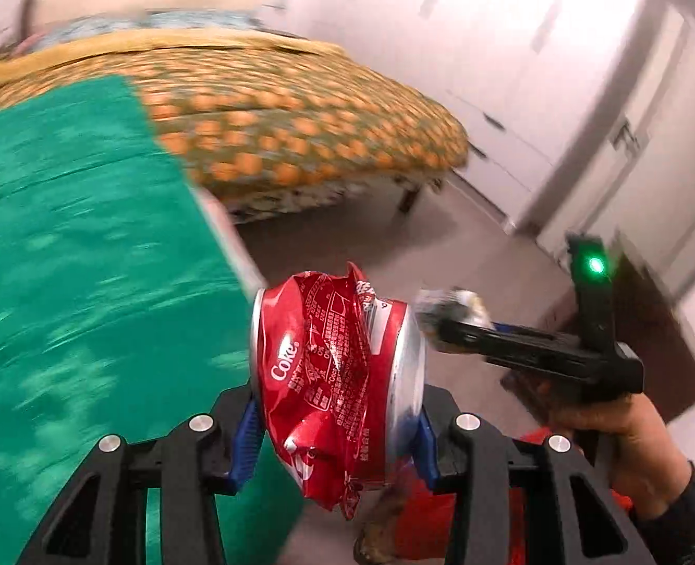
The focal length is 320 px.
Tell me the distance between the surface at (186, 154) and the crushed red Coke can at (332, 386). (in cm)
51.5 cm

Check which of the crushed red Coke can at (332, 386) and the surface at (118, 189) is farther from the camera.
the surface at (118, 189)

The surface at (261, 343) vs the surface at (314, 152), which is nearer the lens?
the surface at (261, 343)

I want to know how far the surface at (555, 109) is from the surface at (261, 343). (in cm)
176.3 cm

